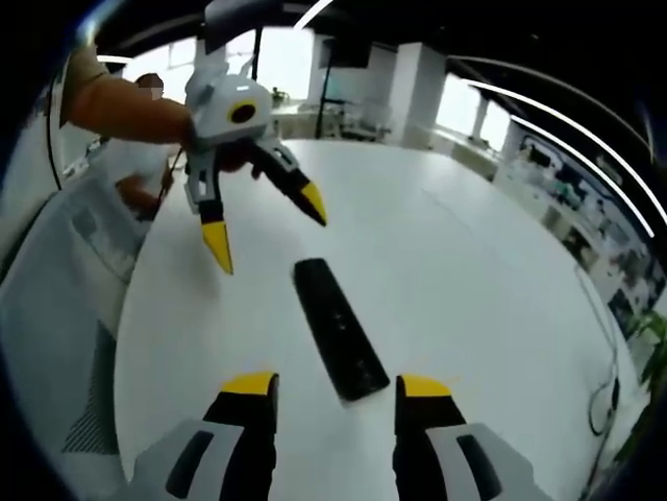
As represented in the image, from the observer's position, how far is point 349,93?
8.554 feet

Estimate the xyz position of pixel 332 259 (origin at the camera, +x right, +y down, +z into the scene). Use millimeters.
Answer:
(-2, -9, 263)

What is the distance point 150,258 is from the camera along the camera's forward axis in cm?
22.2

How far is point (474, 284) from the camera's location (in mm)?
268

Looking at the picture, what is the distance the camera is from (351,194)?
39.6 cm

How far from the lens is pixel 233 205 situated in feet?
1.079

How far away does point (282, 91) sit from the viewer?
2.298m

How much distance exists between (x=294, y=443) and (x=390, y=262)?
8.90 inches

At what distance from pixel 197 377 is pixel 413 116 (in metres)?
3.755

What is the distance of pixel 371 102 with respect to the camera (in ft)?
8.964

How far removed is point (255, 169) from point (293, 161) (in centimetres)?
4.6

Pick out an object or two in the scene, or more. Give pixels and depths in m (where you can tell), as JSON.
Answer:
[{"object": "chair", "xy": [64, 313]}, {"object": "remote", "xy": [340, 329], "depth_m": 0.183}, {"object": "table", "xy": [469, 271], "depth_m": 0.284}]

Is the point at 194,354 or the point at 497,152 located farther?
the point at 497,152

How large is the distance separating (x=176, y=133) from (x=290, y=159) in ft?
0.446

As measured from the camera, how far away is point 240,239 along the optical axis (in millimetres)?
269

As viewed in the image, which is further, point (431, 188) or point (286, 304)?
point (431, 188)

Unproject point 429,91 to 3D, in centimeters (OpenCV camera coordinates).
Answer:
(149.5, -276.2, 241.2)

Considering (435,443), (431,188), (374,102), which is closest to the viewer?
(435,443)
